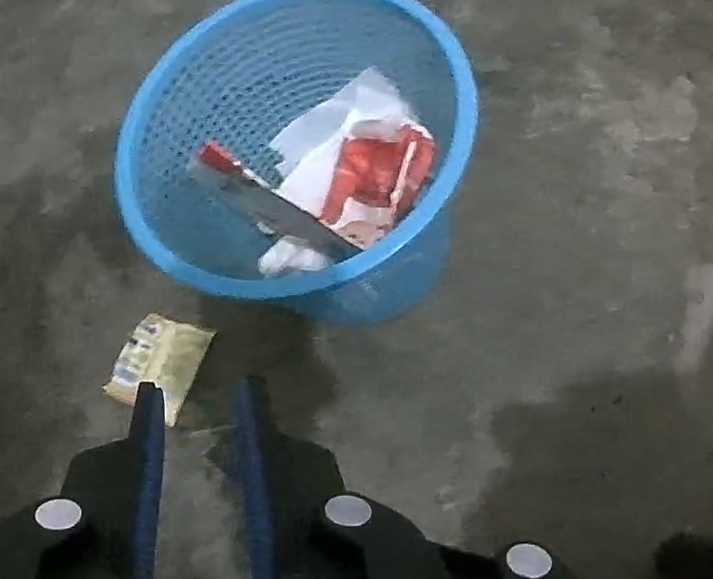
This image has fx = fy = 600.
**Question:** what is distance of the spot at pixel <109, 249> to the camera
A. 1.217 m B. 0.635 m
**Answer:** B

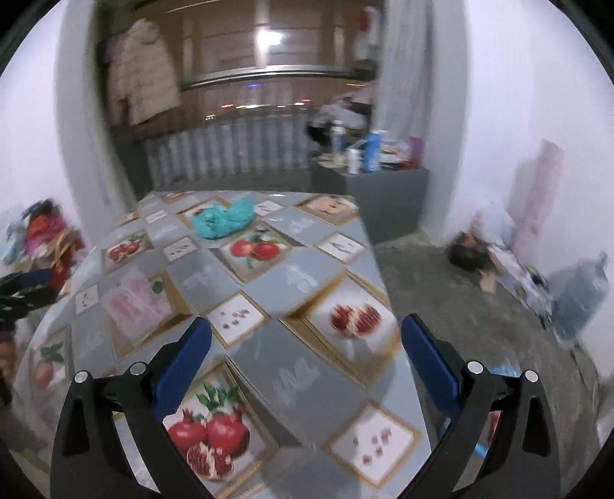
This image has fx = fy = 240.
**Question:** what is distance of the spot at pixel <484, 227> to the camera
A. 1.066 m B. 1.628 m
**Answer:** A

